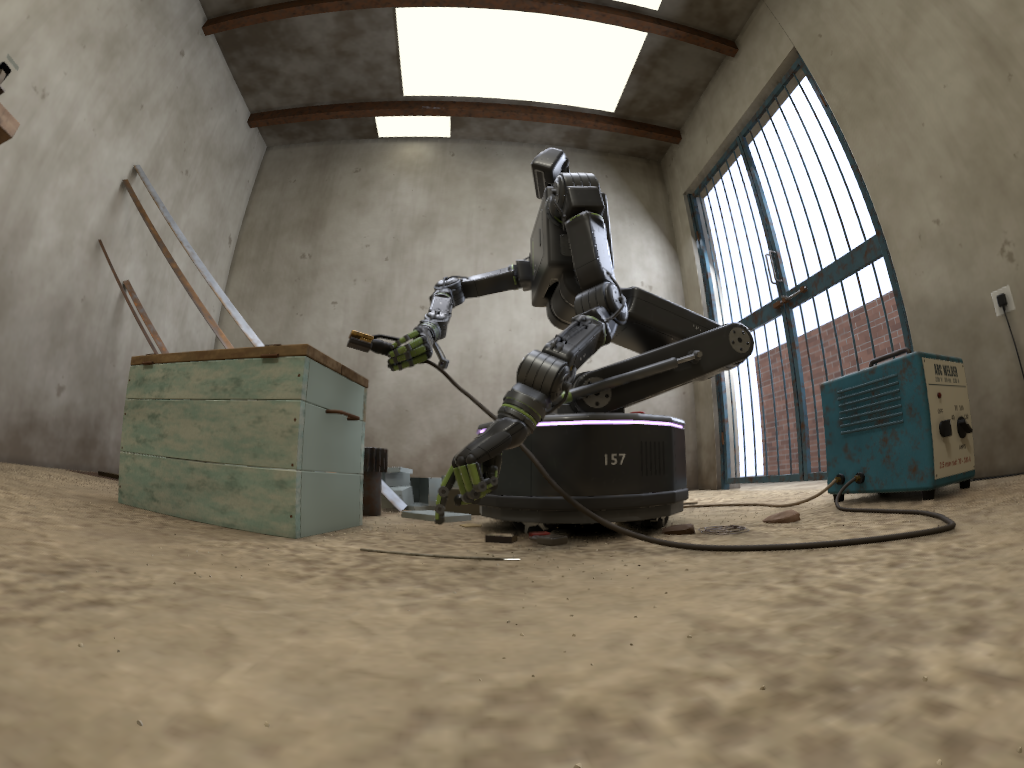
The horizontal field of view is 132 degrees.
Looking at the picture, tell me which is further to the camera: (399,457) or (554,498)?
(399,457)

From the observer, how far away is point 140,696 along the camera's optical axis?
0.121 metres

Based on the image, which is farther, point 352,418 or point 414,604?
point 352,418

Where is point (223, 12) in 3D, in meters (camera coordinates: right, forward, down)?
(-1.850, 1.691, -2.382)

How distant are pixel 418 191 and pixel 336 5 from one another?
5.137ft

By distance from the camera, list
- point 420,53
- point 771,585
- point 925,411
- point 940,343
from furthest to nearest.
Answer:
1. point 420,53
2. point 940,343
3. point 925,411
4. point 771,585

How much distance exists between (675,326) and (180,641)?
1115mm

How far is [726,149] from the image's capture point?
253.3 cm

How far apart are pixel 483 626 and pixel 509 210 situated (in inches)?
127.15

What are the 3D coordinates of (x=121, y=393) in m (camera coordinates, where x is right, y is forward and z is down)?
(-2.057, 1.701, 0.050)

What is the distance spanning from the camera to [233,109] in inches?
94.71

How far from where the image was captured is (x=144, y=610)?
22.4 centimetres

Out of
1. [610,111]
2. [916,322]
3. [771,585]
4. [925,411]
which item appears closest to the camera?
[771,585]

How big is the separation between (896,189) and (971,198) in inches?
15.04

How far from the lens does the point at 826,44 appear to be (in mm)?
1332

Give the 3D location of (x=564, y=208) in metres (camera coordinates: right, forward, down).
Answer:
(0.121, 0.963, -0.404)

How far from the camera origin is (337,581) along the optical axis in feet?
1.404

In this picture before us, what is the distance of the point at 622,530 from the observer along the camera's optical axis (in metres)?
0.677

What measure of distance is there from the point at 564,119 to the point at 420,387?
2.257m

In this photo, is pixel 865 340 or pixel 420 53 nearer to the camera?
pixel 420 53

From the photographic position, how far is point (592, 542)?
2.538 feet

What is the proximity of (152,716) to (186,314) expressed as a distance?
118.31 inches

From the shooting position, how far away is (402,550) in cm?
66.4
